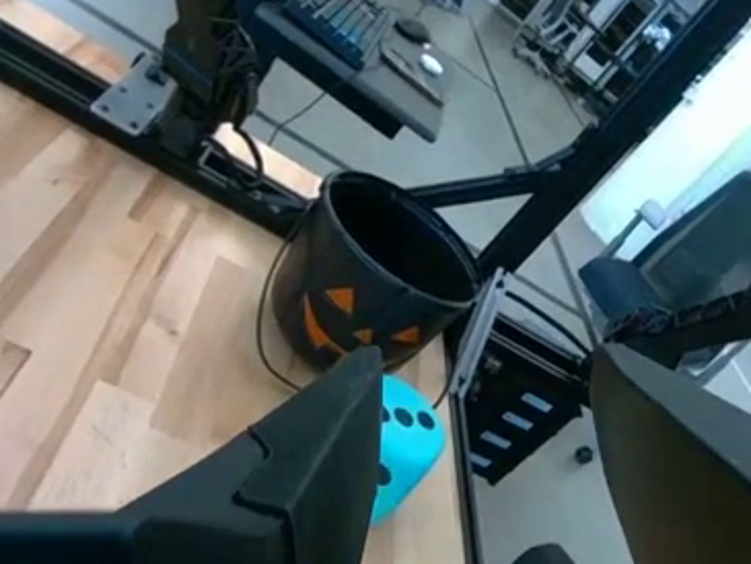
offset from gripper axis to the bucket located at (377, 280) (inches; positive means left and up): 2.2, -5.7
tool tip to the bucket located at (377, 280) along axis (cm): 39.3
